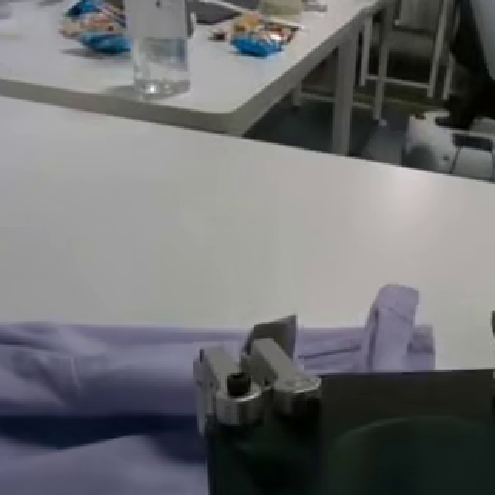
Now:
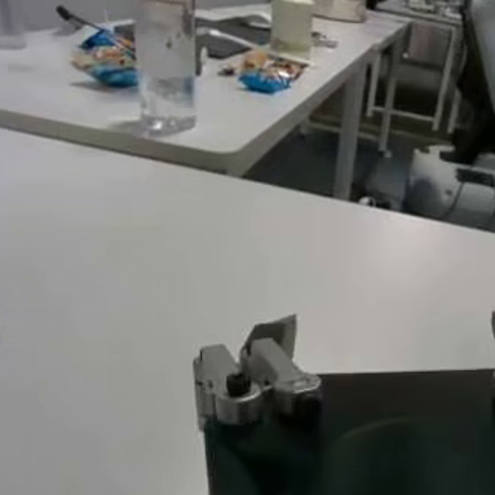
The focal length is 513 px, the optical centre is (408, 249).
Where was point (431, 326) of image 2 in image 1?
[432, 268]
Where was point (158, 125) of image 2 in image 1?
[152, 89]
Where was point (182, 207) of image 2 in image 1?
[182, 165]
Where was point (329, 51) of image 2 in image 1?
[319, 15]
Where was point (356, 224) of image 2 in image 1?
[355, 177]
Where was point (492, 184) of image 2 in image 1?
[489, 148]
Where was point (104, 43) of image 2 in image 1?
[90, 10]
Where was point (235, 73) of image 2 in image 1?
[226, 37]
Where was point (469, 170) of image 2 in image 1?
[466, 135]
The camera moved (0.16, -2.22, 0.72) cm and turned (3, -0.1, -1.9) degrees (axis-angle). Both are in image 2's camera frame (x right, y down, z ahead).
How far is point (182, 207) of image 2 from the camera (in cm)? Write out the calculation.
In image 1: (182, 165)
Lens distortion: small
Without the rotation = (182, 165) rotated by (-3, 0.1, 1.9) degrees = (187, 185)
Parallax in y = 185 − 207 = -22 px
Pixels from centre = 185 − 249 = -64 px
Depth = (focal length × move down − pixels from centre × move ahead) ÷ parallax = (513 × (-2.22) − (-64) × 0.72) ÷ (-22) = (-1138.86 − (-46.08)) ÷ (-22) = -1092.78 ÷ (-22) = 49.7 cm
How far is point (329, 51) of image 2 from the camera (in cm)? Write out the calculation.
In image 1: (319, 15)
Lens distortion: small
Without the rotation = (319, 15) rotated by (-3, 0.1, 1.9) degrees = (329, 44)
Parallax in y = 44 − 51 = -7 px, too small to triangulate
Depth by eye ≈ 137.8 cm
